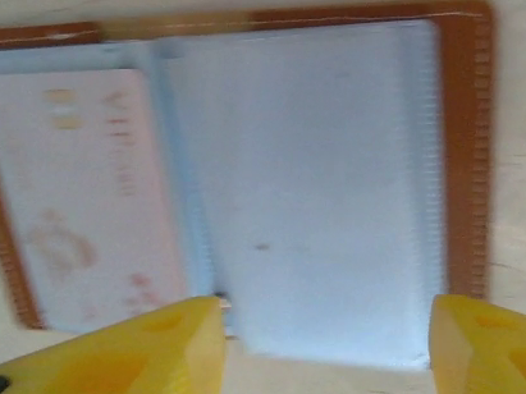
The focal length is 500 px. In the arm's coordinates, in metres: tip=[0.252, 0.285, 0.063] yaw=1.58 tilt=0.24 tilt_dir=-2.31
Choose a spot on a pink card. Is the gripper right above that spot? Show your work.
Pink card: pixel (81, 195)
Spot straight below the gripper: (351, 226)
Error right in the image ≈ -0.079 m
Error up in the image ≈ 0.002 m
Image right, in the arm's axes = (cos(yaw), sin(yaw)) = (cos(1.58), sin(1.58)) = (-0.009, 1.000)
Image up, in the arm's axes = (-sin(yaw), cos(yaw)) = (-1.000, -0.009)
Move = error right × image right + error up × image up = -0.079 × (-0.009, 1.000) + 0.002 × (-1.000, -0.009) = (-0.001, -0.079) m
New position = tip + move = (0.252, 0.285) + (-0.001, -0.079) = (0.251, 0.206) m
Distance to move = √((-0.001)² + (-0.079)²) = 0.079 m
Lined up (within 0.02 m)? 0.079 ≥ 0.02, so no
